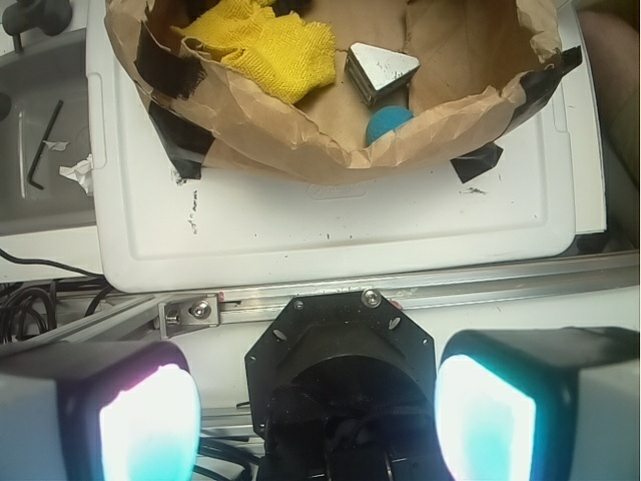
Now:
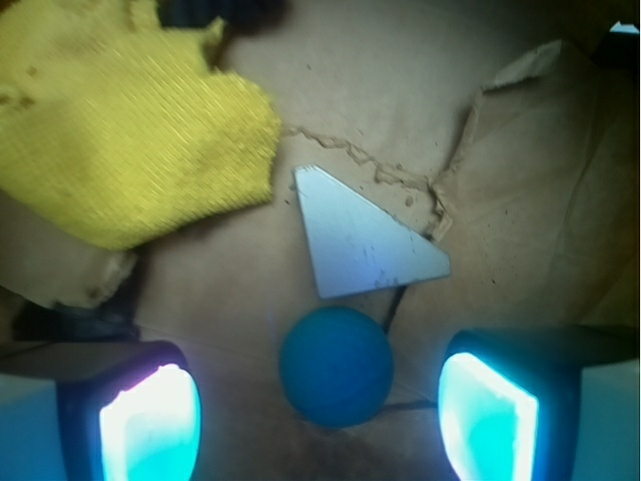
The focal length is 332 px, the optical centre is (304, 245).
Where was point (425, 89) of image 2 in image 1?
[385, 14]
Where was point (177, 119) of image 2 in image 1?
[297, 46]
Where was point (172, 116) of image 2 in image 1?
[295, 46]
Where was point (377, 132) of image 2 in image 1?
[371, 37]
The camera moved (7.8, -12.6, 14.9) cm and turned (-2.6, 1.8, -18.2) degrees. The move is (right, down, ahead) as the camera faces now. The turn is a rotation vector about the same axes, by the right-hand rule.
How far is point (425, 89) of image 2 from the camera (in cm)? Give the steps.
Same point in image 1: (385, 14)
Lens distortion: too large to triangulate
Estimated depth ≈ 12.7 cm
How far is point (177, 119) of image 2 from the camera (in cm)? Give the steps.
Same point in image 1: (297, 46)
Lens distortion: small
Corrected for the turn = (297, 46) rotated by (2.6, -1.8, 18.2) degrees = (353, 32)
Shift in x = 353 - 177 = 176 px
Pixels from centre = 353 - 304 = 49 px
Depth = (focal length × move right - pixels from centre × move ahead) / shift = (332 × 7.8 - 49 × 14.9) / 176 = (2589.6 - 730.1) / 176 = 1859.5 / 176 = 10.6 cm
